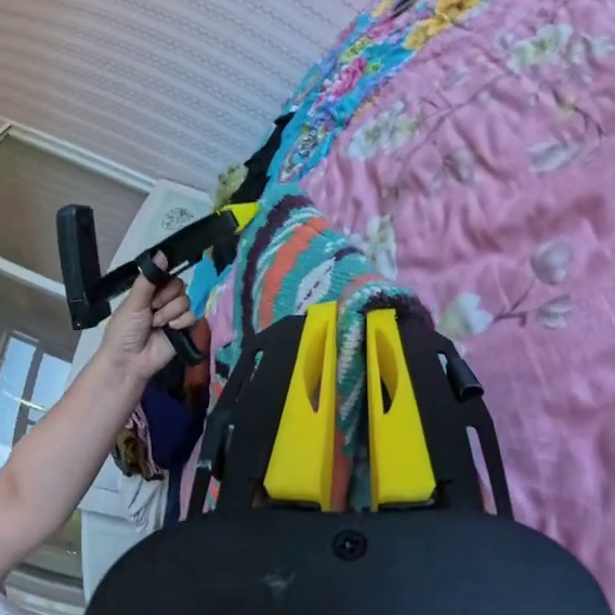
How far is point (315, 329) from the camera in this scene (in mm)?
104

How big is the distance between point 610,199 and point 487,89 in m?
0.22

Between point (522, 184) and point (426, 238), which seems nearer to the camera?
point (522, 184)

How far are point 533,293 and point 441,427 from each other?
15.8 centimetres

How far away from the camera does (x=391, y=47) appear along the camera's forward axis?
21.73 inches

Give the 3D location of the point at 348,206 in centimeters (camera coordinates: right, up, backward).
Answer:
(5.8, 14.9, -42.8)

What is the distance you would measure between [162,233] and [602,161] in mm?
1907

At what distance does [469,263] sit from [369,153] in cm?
28.0

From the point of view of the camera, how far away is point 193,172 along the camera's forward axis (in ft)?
6.03

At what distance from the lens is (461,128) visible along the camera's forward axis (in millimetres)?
268

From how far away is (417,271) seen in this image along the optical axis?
279 mm

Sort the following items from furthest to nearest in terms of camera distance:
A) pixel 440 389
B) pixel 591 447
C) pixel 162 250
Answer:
pixel 162 250 > pixel 591 447 > pixel 440 389

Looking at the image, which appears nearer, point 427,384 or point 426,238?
point 427,384

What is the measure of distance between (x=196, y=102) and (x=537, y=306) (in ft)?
6.15

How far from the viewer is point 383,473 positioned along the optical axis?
0.198ft

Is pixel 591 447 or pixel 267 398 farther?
pixel 591 447

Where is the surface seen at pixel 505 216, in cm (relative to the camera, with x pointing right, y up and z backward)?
(15.9, 7.5, -20.6)

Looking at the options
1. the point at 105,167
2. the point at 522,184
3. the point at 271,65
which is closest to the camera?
the point at 522,184

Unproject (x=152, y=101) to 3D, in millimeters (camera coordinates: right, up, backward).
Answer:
(-919, 1150, -1382)

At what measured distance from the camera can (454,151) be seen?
27.1cm

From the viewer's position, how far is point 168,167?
1.79 meters

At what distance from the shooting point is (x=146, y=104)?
1.39 m

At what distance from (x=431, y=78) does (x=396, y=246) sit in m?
0.29
